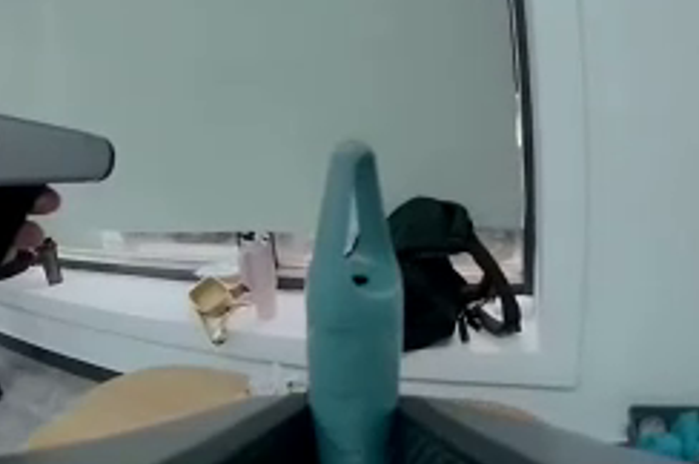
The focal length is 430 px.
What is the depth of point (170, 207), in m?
1.465
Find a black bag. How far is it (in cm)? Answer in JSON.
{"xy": [428, 230], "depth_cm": 99.1}
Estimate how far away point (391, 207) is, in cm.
122.0
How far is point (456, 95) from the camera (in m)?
1.109
